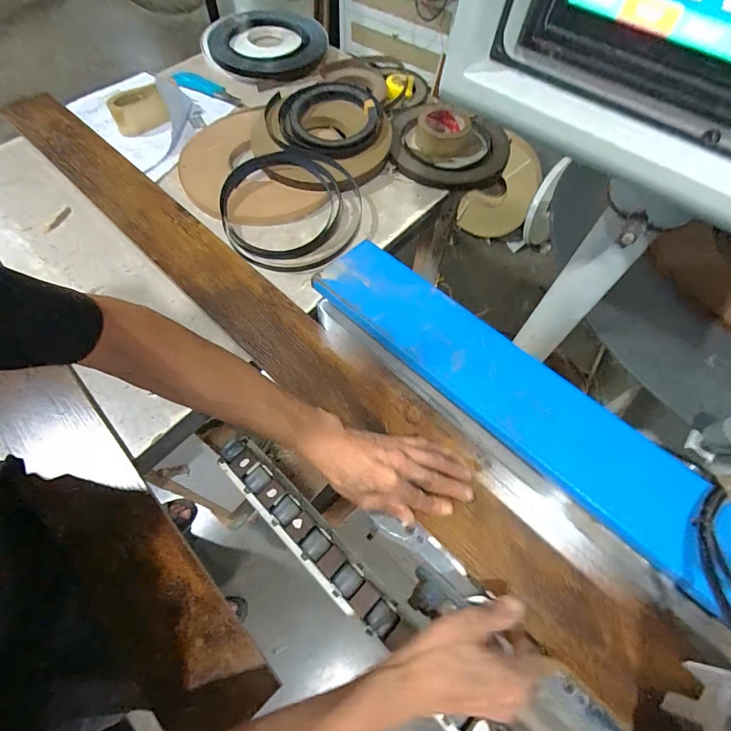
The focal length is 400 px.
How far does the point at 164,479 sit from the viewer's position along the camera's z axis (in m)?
0.661

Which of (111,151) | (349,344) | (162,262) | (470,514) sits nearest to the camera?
(470,514)

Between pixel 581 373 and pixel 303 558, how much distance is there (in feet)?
1.489

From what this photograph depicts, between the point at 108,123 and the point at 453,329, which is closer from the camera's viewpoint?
the point at 453,329

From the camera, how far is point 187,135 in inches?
30.40

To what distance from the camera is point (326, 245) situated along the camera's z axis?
64.2 centimetres

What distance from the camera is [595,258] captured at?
0.467 meters

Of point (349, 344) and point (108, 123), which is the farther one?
point (108, 123)

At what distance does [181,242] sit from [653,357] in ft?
2.308

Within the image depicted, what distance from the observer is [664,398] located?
537 mm

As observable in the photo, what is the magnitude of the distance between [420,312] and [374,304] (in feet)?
0.178

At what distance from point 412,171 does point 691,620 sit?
2.432 feet

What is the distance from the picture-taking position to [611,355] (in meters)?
0.564

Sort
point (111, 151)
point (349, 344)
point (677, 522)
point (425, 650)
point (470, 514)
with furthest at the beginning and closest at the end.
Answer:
point (111, 151) → point (349, 344) → point (470, 514) → point (677, 522) → point (425, 650)

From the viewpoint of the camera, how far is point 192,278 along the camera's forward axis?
1.897 ft

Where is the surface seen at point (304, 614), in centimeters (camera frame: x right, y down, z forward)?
(-17.6, 71.6, 114.9)

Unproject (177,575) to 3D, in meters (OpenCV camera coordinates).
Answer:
(-0.200, 0.223, 0.425)

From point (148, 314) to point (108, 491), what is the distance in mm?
230

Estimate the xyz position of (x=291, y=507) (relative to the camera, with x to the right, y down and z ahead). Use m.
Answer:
(-0.085, 0.163, 0.456)

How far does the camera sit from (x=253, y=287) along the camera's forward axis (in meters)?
0.575

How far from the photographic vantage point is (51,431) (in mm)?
502

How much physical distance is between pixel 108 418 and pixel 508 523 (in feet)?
1.644
